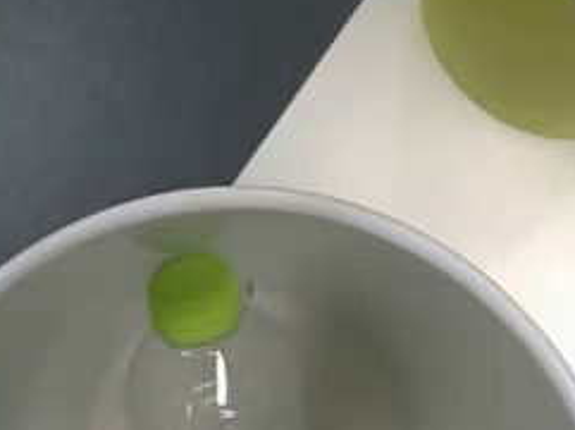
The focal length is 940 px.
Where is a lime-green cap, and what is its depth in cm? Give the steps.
Location: (182, 299)
Endpoints: (194, 254), (194, 347)
Size in pixels = 347 - 254 = 93 px
Actual size ~ 3.1 cm
Distance from the camera = focal length * actual size / size in pixels = 940 * 3.1 / 93 = 31.3 cm
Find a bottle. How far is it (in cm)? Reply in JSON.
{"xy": [215, 412], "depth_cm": 45.8}
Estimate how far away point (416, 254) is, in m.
0.256
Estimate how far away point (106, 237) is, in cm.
26.2
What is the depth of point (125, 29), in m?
1.218
